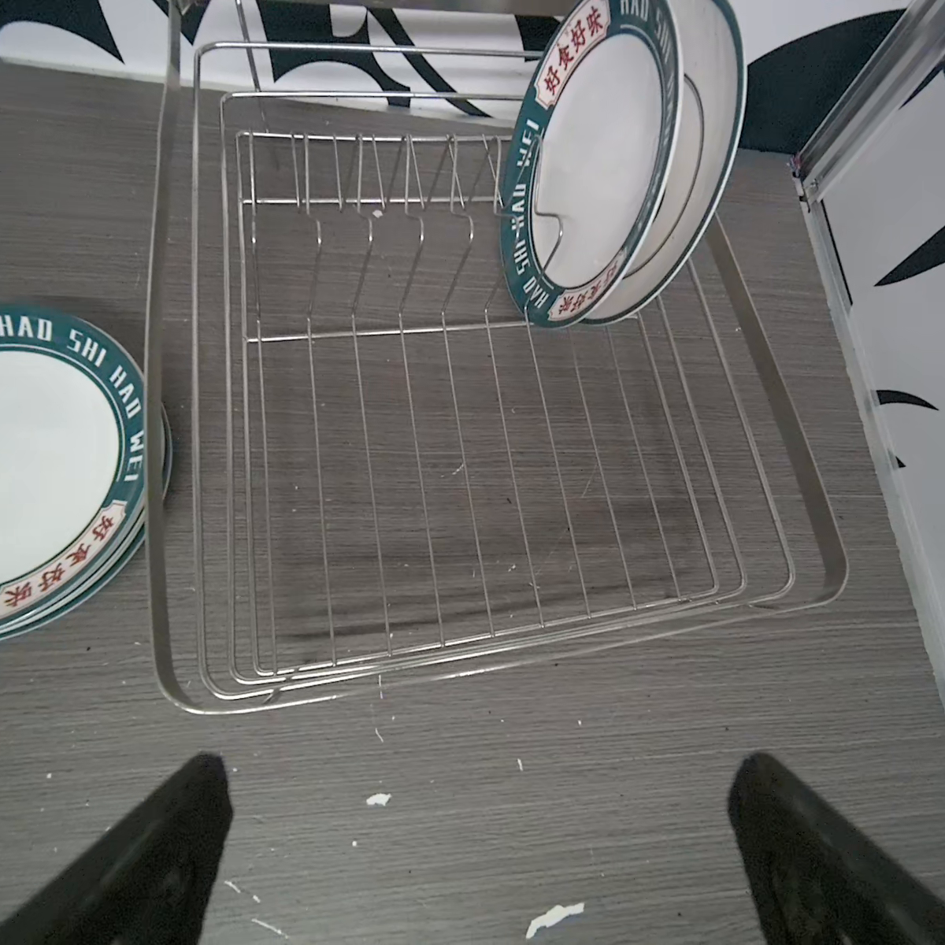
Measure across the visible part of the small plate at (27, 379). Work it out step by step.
True span ≈ 17.4 cm
Opposite edges: (1, 306), (15, 623)
Apparent span = √((15 - 1)² + (623 - 306)²) = 317 px
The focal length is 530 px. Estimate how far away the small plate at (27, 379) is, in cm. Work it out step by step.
Distance from the camera = focal length × true span / apparent span = 530 × 17.4 / 317 = 29.1 cm
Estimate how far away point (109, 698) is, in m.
0.289
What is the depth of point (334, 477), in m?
0.347
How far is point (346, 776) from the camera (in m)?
0.294
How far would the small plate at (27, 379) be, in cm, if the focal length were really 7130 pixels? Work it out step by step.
Distance from the camera = focal length × true span / apparent span = 7130 × 17.4 / 317 = 391.4 cm
